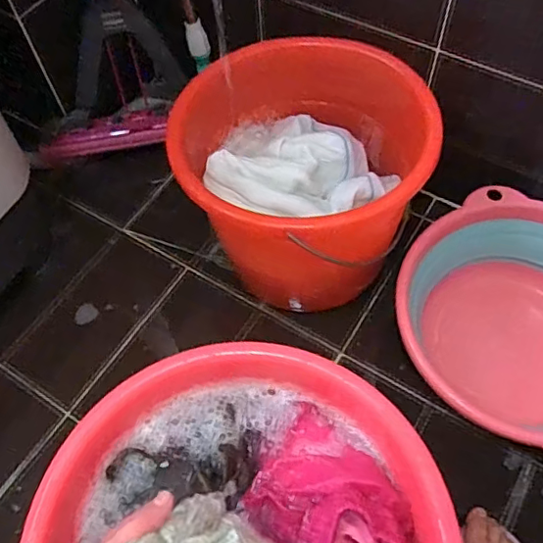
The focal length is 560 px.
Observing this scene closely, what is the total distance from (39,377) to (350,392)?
627 mm

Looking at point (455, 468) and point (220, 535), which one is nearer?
point (220, 535)

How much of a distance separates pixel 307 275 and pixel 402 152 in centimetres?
24.4

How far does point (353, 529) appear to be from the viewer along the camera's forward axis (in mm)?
474

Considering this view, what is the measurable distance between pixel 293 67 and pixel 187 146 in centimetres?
20.4

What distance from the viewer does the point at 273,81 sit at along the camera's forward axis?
32.88 inches

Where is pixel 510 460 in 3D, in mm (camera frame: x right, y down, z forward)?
(334, 264, 778)

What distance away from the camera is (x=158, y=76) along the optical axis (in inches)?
39.92

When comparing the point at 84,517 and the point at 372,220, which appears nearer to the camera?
the point at 84,517

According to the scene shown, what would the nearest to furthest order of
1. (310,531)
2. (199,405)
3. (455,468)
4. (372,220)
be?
(310,531) → (199,405) → (372,220) → (455,468)

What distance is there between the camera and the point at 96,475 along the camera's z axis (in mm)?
532

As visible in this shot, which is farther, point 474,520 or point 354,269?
point 354,269

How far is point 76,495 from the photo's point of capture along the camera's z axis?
50.3 centimetres

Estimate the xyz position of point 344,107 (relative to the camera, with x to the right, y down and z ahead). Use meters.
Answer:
(0.109, -0.245, 0.831)

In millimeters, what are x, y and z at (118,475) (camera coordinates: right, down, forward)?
(-148, 198, 538)

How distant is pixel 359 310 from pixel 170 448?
43.3 cm

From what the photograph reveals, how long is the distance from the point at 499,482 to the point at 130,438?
52.2 cm

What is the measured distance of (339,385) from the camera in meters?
0.524

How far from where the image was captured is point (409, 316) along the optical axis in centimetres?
77.0

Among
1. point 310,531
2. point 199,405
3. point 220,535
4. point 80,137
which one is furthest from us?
point 80,137

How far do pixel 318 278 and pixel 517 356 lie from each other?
1.070 feet

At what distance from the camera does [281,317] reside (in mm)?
919

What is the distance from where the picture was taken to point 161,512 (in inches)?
16.15
